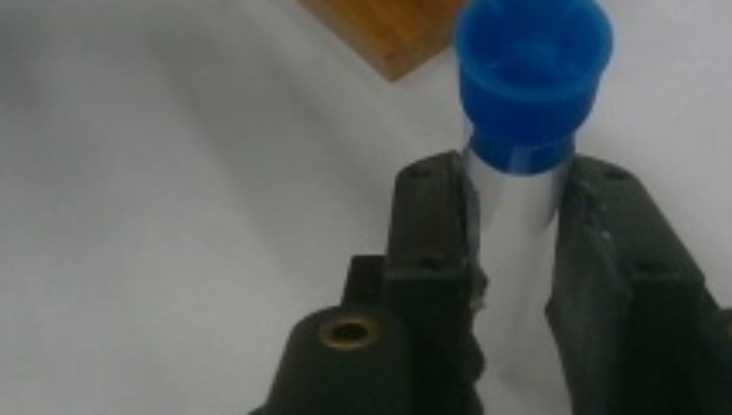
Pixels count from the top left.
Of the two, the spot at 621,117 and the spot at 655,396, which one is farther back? the spot at 621,117
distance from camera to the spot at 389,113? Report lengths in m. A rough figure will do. 0.25 m
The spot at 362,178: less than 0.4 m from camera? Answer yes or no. yes
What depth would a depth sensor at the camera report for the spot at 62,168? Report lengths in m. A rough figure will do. 0.26 m
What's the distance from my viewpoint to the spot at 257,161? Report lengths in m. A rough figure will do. 0.25 m
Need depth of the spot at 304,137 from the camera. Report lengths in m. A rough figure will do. 0.25 m
